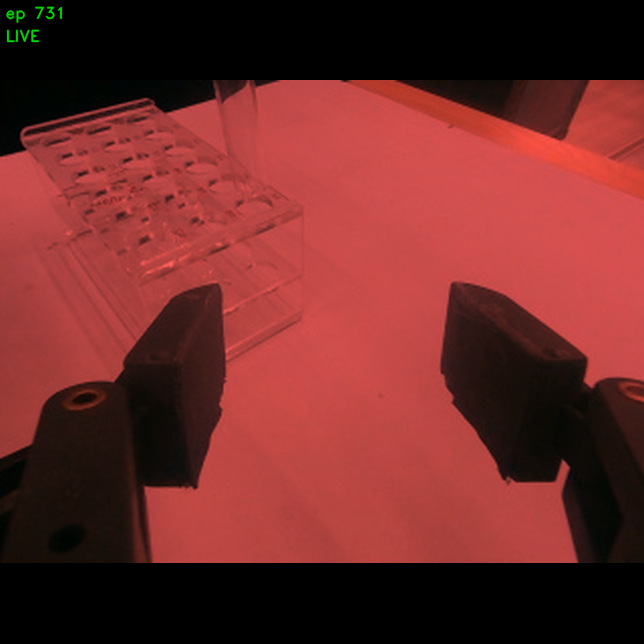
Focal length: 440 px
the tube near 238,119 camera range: 6.6 inches
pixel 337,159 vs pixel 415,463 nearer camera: Pixel 415,463
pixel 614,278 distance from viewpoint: 11.0 inches
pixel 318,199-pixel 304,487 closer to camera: Pixel 304,487
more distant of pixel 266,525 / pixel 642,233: Pixel 642,233
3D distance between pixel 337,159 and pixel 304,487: 11.2 inches
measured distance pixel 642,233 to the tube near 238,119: 11.6 inches
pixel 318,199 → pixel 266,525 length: 9.3 inches
